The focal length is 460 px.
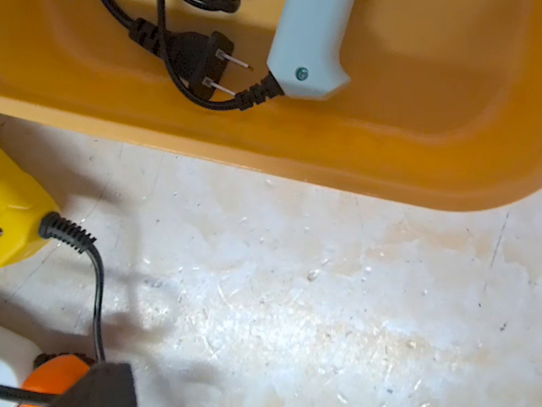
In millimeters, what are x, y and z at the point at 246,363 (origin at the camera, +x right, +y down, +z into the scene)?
(-10, 73, 249)

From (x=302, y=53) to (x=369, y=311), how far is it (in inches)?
4.86

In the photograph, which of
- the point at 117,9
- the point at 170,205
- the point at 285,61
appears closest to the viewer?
the point at 285,61

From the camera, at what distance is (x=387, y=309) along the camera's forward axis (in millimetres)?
230

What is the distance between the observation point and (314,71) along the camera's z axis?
178mm

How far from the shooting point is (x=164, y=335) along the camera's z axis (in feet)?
0.835

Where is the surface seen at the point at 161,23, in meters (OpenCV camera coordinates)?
(-0.049, -0.077, 0.211)

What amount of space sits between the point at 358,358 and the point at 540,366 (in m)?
0.089

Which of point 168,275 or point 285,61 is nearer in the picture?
point 285,61

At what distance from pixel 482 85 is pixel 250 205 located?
0.123m

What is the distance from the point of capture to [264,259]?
237 mm

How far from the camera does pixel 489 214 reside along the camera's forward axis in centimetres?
21.1

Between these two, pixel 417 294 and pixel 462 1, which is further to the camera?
pixel 417 294

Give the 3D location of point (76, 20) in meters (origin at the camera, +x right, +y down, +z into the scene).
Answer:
(-0.093, -0.083, 0.230)

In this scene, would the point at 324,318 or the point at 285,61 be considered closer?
the point at 285,61

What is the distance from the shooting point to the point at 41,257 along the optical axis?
0.260 meters

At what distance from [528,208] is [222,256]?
0.495 ft

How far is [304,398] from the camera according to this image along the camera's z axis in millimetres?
247

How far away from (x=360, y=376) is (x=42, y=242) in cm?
16.4

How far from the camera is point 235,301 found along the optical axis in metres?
0.244

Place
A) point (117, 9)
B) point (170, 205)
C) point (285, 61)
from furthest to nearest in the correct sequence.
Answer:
point (170, 205) → point (117, 9) → point (285, 61)

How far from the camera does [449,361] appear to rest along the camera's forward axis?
0.750 feet

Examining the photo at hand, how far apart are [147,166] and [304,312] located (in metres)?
0.103
